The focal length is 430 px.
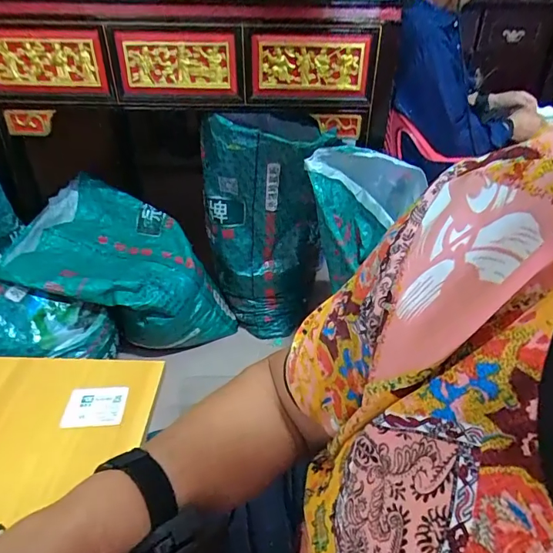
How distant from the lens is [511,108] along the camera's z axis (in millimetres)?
1196

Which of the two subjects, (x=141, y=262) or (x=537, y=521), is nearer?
(x=537, y=521)

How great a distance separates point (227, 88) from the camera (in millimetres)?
929

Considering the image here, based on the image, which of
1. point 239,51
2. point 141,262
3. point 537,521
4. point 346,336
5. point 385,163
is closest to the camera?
point 537,521

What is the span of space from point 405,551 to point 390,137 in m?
1.050

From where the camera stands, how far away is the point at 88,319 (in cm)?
102.3

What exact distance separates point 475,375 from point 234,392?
0.213 m

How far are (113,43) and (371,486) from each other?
0.967 m

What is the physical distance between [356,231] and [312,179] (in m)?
0.195

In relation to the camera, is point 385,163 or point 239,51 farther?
point 385,163

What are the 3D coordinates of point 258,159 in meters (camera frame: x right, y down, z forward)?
(-0.041, -0.262, 0.973)

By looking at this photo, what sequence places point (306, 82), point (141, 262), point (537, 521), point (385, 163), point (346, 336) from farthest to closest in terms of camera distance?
point (141, 262) > point (385, 163) > point (306, 82) > point (346, 336) > point (537, 521)

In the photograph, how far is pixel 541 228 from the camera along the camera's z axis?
0.638 ft

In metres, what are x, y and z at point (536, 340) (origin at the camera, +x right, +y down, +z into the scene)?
(0.107, 0.026, 0.179)

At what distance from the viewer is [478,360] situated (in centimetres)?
19.1

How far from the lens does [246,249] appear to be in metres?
1.167

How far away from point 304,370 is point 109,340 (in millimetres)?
852

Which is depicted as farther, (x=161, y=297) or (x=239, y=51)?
(x=161, y=297)

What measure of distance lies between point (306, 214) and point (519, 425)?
99.7 centimetres

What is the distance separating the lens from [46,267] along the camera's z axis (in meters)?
1.031

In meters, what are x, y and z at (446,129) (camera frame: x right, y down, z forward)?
(0.445, -0.384, 1.136)

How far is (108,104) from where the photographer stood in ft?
3.191

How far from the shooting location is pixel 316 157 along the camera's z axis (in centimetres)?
94.2
